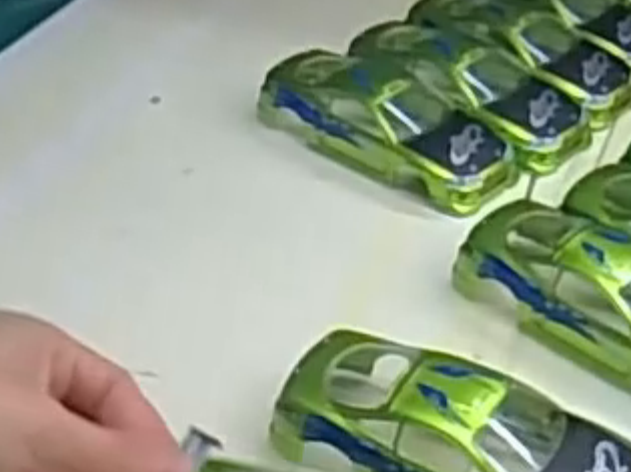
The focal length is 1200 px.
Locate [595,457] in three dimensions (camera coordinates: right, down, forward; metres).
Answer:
(0.089, 0.070, 0.373)

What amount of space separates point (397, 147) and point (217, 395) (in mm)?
157

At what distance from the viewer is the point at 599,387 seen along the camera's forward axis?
1.414 feet

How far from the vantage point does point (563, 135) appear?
554 millimetres

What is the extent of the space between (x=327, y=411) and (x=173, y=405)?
65 mm

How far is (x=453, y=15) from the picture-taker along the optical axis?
2.093 feet

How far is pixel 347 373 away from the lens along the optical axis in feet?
1.43

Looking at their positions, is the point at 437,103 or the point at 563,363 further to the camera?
the point at 437,103

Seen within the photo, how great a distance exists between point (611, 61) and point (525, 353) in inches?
8.52

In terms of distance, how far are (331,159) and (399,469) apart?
0.21 meters

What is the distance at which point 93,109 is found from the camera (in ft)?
1.93

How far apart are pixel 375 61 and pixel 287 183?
0.08 meters

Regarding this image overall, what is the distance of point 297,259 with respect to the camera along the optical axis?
0.51 m

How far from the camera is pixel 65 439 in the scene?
33.2cm

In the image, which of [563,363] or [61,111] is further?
[61,111]

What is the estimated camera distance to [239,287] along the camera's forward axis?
1.605 ft

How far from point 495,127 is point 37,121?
216 mm

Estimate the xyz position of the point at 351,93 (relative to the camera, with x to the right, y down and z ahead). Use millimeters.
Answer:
(17, -66, 548)

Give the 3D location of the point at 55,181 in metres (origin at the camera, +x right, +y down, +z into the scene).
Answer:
(-0.115, -0.024, 0.539)

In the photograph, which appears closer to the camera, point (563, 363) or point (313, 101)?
point (563, 363)

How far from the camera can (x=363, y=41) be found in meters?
0.60
